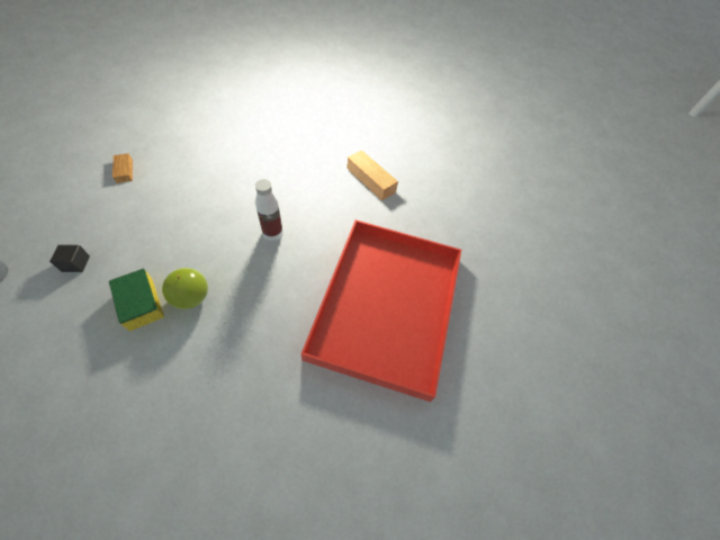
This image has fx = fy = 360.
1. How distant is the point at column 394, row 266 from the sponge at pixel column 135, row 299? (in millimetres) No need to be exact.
Roughly 489 mm.
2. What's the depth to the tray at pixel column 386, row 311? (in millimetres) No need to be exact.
Roughly 707 mm.
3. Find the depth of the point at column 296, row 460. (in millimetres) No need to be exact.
Roughly 562 mm.
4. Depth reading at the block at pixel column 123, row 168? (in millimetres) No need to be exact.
Roughly 832 mm.
